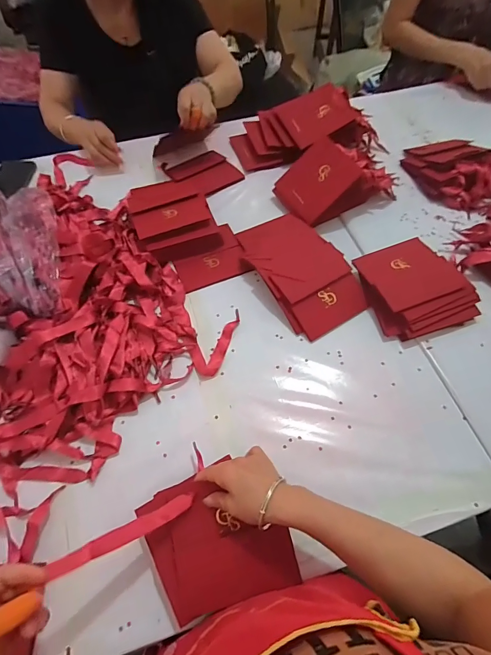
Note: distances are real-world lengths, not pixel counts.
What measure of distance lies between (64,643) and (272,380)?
1.375 feet

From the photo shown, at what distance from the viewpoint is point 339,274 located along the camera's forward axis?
0.679 metres

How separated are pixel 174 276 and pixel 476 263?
1.851 ft

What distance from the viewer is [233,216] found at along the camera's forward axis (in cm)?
81.7

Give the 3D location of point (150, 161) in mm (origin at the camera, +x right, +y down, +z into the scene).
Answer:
(-226, -397, 895)

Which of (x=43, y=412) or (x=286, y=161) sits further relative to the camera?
(x=286, y=161)

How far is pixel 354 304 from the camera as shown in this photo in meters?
0.675

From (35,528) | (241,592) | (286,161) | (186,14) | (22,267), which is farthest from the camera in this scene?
(186,14)

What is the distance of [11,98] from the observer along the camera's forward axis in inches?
79.85

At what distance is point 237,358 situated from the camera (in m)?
0.630

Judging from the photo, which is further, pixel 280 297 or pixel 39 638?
pixel 280 297

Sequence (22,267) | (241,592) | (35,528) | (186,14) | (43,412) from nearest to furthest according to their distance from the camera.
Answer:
(241,592) → (35,528) → (43,412) → (22,267) → (186,14)

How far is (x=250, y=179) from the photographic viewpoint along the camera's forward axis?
875 mm

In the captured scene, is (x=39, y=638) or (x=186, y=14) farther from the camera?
(x=186, y=14)

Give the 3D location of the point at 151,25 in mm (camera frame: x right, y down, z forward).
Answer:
(-246, -795, 987)

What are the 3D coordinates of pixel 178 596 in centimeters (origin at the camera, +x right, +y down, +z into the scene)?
(-7.8, 31.3, 43.6)

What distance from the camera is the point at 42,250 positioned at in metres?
0.643

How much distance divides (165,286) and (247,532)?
0.428 meters

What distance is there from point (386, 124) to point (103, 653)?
1228 mm

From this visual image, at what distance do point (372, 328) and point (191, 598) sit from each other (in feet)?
1.568

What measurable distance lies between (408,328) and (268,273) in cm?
25.2

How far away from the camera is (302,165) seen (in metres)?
0.779

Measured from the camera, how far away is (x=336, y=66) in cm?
154.9
